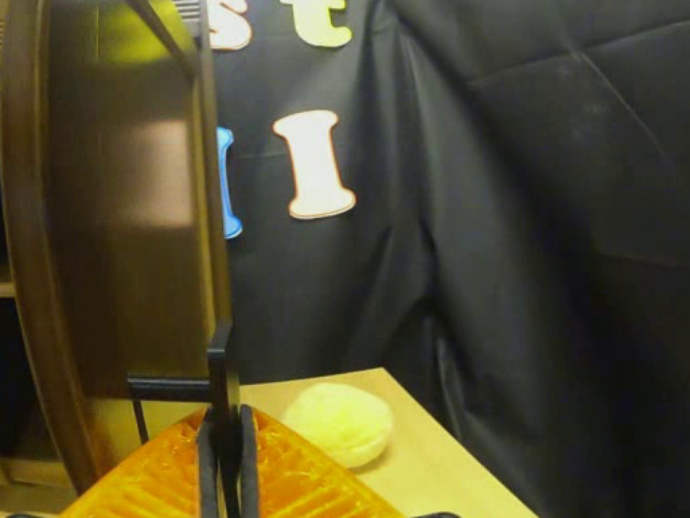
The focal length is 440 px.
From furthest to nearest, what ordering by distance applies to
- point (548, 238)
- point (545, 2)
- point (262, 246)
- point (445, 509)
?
point (262, 246), point (548, 238), point (545, 2), point (445, 509)

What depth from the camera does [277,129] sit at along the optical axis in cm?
111.1

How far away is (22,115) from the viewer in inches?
3.60

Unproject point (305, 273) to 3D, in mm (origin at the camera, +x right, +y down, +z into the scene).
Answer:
(-106, 47, 1191)

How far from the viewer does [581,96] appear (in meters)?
0.61

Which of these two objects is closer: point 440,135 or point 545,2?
point 545,2

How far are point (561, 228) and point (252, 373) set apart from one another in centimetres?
90.9

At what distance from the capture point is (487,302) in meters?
0.97

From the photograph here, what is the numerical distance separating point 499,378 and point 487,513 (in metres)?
0.50

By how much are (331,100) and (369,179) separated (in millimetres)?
279

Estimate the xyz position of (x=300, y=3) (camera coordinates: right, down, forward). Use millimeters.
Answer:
(-85, -892, 1126)

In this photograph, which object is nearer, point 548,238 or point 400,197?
point 548,238

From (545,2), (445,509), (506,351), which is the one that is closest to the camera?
(445,509)

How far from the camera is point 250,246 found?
112.6 centimetres

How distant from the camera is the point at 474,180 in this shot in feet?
3.25

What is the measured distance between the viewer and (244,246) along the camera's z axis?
3.674 ft

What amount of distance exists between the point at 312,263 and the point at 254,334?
277 mm

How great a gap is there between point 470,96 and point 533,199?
1.020 ft

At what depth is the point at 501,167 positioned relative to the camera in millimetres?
896

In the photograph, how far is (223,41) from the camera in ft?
3.32

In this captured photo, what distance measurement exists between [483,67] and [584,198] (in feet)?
1.32

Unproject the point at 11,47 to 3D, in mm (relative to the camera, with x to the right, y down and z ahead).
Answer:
(-95, -72, 85)

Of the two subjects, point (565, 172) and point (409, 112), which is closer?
point (565, 172)
